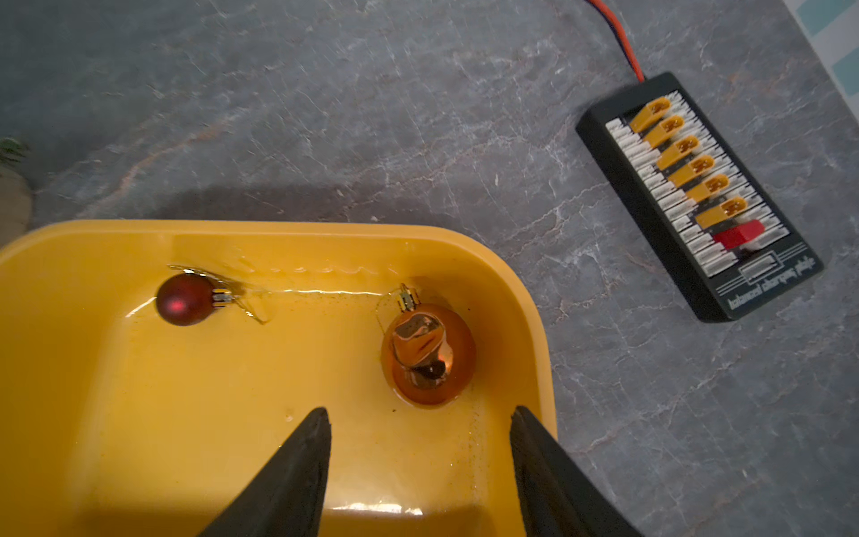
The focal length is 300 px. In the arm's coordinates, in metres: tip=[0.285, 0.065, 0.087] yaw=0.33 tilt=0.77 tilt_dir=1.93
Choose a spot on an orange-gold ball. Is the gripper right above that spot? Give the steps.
Orange-gold ball: pixel (427, 355)
Spot straight below the gripper: (436, 405)
Gap right in the image ≈ -0.005 m
Gap up in the image ≈ 0.023 m
Image right, in the arm's axes = (cos(yaw), sin(yaw)) = (cos(0.33), sin(0.33)) = (0.946, 0.324)
Image up, in the arm's axes = (-sin(yaw), cos(yaw)) = (-0.324, 0.946)
Move = gap right × image right + gap up × image up = -0.005 × (0.946, 0.324) + 0.023 × (-0.324, 0.946) = (-0.012, 0.020) m
Target = tip + move = (0.285, 0.065) + (-0.012, 0.020) = (0.273, 0.085) m
Length of the move = √((-0.012)² + 0.020²) = 0.023 m
Lined up (within 0.02 m)? 0.023 ≥ 0.02, so no
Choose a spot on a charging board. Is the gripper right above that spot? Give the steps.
Charging board: pixel (697, 194)
Spot straight below the gripper: (436, 405)
Gap right in the image ≈ 0.156 m
Gap up in the image ≈ 0.109 m
Image right, in the arm's axes = (cos(yaw), sin(yaw)) = (cos(0.33), sin(0.33)) = (0.946, 0.324)
Image up, in the arm's axes = (-sin(yaw), cos(yaw)) = (-0.324, 0.946)
Move = gap right × image right + gap up × image up = 0.156 × (0.946, 0.324) + 0.109 × (-0.324, 0.946) = (0.112, 0.154) m
Target = tip + move = (0.285, 0.065) + (0.112, 0.154) = (0.397, 0.219) m
Length of the move = √(0.112² + 0.154²) = 0.190 m
Lined up (within 0.02 m)? 0.190 ≥ 0.02, so no
